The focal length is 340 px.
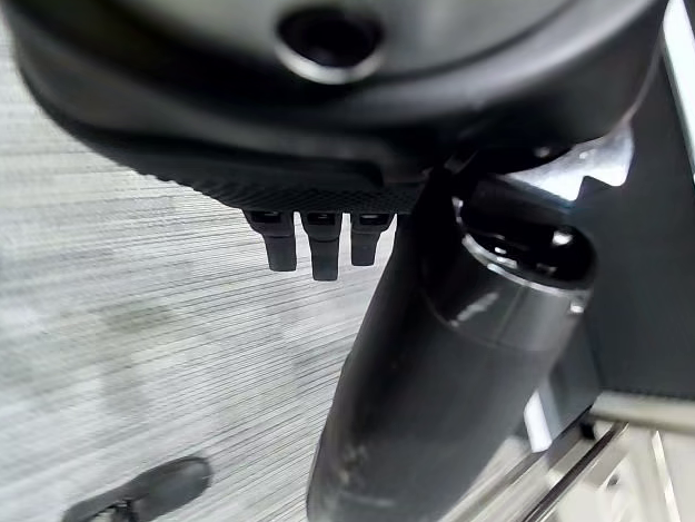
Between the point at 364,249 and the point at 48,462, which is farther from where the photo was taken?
the point at 48,462

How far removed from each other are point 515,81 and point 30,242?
25.05 inches

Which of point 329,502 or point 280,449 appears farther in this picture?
point 280,449

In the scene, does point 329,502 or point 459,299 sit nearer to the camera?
point 459,299

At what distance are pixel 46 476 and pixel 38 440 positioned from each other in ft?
0.171

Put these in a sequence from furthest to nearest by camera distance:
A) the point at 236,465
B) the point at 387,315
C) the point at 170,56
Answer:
the point at 236,465 → the point at 387,315 → the point at 170,56

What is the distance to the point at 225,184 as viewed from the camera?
0.075m

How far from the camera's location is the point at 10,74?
0.493m

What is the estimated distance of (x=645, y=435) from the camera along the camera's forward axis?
2.864 feet

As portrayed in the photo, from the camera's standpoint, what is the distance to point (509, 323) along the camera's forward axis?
0.188ft

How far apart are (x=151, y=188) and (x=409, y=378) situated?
0.613 m

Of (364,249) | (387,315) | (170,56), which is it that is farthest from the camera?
(364,249)

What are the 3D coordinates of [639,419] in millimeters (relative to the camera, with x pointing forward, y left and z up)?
(869, -798, -430)

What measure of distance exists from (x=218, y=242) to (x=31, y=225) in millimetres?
244

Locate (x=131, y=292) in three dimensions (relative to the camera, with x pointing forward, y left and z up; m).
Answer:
(0.537, 0.332, -0.049)

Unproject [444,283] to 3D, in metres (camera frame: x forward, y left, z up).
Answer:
(0.060, -0.018, -0.004)

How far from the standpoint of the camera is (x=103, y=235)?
528 mm

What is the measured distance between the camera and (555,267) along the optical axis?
62 millimetres

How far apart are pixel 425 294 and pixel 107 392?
60.6 cm

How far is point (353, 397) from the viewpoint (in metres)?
0.080

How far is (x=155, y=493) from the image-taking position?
1.699 feet

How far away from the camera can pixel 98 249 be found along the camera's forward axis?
52.3 cm

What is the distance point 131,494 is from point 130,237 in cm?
38.7
